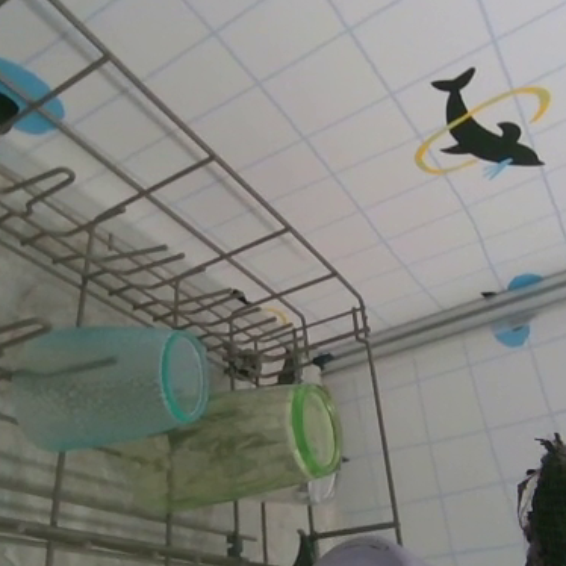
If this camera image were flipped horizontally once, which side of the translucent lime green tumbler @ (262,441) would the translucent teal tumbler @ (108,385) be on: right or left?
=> right
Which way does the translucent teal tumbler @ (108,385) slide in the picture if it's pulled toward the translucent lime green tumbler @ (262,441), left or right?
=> right
